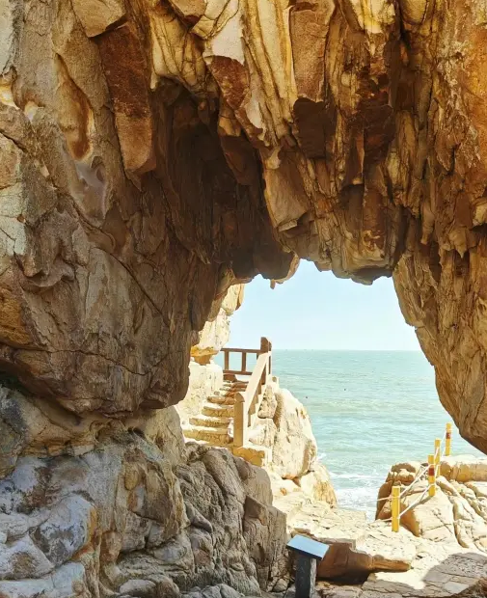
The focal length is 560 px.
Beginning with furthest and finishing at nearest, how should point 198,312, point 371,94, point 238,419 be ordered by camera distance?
point 238,419, point 198,312, point 371,94

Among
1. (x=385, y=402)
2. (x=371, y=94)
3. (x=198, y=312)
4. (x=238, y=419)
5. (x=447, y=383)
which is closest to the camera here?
(x=371, y=94)

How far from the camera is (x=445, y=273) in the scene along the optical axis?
257 inches

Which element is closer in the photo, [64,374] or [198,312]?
[64,374]

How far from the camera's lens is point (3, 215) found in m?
4.82

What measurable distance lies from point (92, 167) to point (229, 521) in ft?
18.8

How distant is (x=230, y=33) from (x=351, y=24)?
1.10 meters

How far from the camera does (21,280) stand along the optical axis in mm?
4921

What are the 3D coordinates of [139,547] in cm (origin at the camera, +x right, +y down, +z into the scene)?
(-122, 293, 660)

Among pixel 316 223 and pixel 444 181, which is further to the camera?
pixel 316 223

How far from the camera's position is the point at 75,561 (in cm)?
510

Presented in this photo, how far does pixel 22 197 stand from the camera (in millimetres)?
4851

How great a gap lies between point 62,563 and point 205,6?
516 centimetres

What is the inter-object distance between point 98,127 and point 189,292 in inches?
136

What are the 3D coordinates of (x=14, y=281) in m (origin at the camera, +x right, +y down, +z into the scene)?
(-1.95, -0.15, 4.85)

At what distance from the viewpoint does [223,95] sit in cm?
564

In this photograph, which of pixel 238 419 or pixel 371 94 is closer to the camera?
pixel 371 94

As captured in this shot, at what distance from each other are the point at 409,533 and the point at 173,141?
10.5 metres

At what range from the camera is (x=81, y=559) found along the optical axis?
5.16 meters

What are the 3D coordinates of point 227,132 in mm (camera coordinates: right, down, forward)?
(-178, -1834, 6174)

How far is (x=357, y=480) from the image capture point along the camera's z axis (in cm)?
2773

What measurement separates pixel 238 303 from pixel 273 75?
14367mm

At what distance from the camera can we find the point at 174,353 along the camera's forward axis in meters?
8.13
